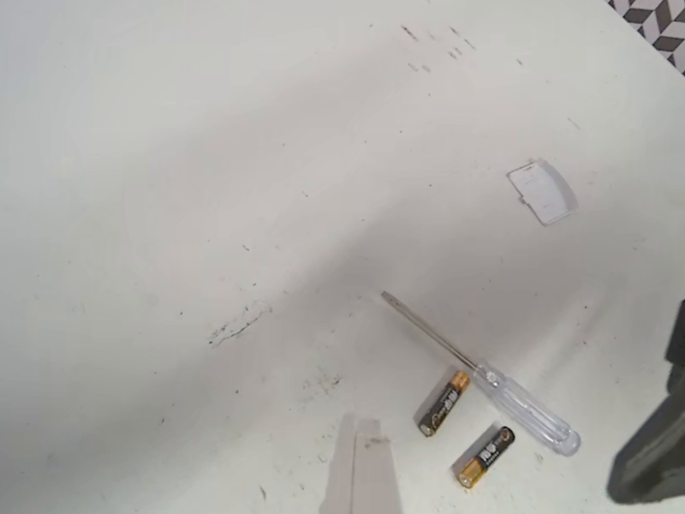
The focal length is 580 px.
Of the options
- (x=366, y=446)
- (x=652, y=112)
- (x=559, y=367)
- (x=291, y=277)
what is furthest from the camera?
(x=652, y=112)

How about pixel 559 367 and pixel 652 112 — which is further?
pixel 652 112

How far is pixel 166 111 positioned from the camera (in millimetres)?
378

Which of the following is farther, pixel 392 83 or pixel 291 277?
pixel 392 83

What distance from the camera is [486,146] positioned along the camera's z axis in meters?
0.468

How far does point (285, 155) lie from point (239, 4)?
144 mm

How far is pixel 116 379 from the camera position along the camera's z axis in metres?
0.283

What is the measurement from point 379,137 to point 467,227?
9.0 centimetres

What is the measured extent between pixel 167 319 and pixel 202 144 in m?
0.120

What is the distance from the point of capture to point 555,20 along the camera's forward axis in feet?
2.008

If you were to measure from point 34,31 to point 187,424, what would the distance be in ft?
0.862

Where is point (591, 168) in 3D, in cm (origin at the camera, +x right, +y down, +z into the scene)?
(21.9, -7.3, 50.3)

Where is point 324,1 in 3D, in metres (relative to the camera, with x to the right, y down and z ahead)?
(-0.012, -0.205, 0.494)

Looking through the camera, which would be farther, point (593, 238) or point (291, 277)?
point (593, 238)

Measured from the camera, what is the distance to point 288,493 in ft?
0.931

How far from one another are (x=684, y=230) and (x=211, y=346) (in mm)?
421

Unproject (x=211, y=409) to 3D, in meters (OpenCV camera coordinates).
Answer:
(-0.065, 0.073, 0.292)

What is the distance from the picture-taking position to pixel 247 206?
361 mm

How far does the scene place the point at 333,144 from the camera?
1.355ft

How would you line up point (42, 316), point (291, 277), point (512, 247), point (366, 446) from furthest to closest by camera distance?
point (512, 247) → point (291, 277) → point (42, 316) → point (366, 446)

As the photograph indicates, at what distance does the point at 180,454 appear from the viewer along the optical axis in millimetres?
276

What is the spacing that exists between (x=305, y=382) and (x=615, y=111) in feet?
1.396

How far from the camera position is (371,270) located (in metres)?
0.369
